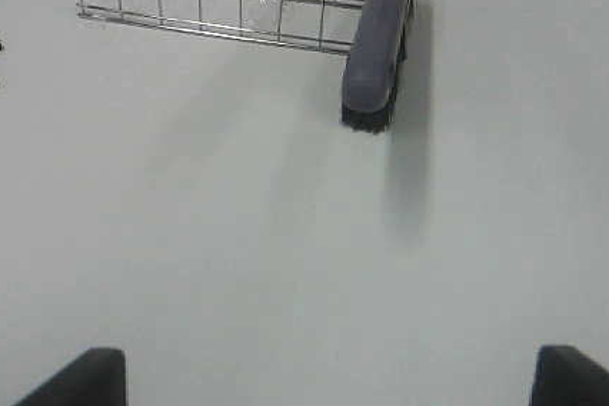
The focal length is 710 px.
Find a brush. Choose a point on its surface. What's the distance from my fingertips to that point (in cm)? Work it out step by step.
Where the fingertips would meet: pixel (328, 397), depth ≈ 12.0 cm
Brush: pixel (378, 22), depth ≈ 53.7 cm
Ahead = object depth - fingertip depth = 53.7 - 12.0 = 41.7 cm
Right of the fingertips ≈ 3.8 cm
Down from the fingertips ≈ -17.3 cm
Straight-line distance = √(ahead² + right² + down²) = √(41.7² + 3.8² + (-17.3)²) = 45.3 cm
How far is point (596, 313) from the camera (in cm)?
45.4
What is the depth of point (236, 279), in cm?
45.2
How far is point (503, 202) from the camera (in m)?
0.523
